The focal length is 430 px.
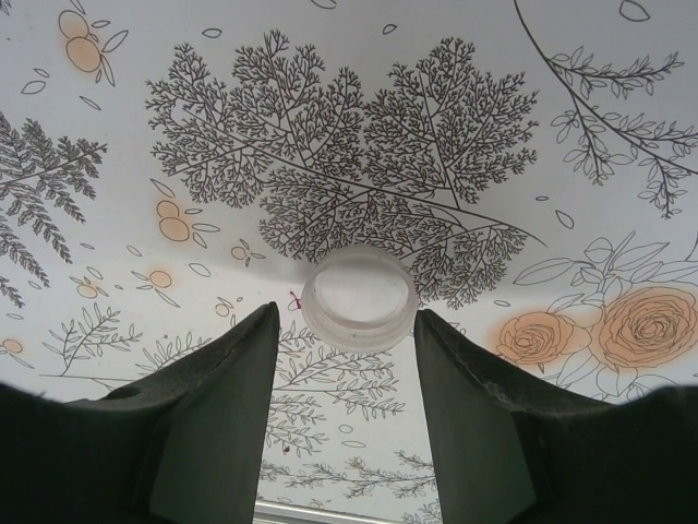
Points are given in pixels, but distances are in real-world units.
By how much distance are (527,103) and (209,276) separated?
0.124 m

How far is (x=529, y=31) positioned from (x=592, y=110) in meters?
0.030

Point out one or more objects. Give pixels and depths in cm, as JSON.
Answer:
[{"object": "white cap", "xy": [360, 297], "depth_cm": 16.0}, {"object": "table", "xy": [349, 131], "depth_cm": 13.3}]

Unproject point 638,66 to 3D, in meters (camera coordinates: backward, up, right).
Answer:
(-0.117, 0.053, 0.079)

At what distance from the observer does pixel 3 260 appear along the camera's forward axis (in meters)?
0.169

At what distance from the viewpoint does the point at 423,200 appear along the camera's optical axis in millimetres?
142

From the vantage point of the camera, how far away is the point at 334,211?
0.146 meters

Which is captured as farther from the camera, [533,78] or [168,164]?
[168,164]

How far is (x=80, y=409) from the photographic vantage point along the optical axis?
43 mm

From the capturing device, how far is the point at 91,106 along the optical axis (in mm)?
136

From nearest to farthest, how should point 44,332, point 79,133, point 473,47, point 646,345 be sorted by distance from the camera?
1. point 473,47
2. point 79,133
3. point 646,345
4. point 44,332

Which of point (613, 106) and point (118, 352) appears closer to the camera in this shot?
point (613, 106)

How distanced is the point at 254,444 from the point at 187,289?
0.078 metres

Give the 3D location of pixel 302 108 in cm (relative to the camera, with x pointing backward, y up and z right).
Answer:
(-13.1, 4.6, -1.5)

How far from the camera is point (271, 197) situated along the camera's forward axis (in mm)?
146

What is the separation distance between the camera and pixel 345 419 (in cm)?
19.8

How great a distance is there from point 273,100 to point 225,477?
10.2 cm

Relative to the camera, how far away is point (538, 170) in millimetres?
134
